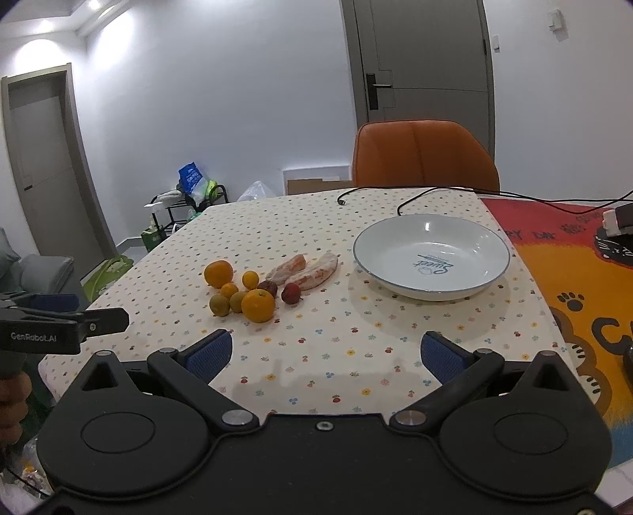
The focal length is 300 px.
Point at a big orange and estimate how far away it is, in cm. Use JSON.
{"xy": [258, 304], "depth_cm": 32.4}
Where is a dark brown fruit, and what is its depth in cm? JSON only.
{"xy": [291, 296], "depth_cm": 35.3}
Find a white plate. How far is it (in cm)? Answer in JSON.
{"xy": [423, 256], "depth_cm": 40.9}
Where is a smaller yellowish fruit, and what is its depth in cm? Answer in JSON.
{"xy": [229, 288], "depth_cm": 37.3}
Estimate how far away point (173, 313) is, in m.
0.371
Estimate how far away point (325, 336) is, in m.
0.306
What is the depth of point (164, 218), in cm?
221.2
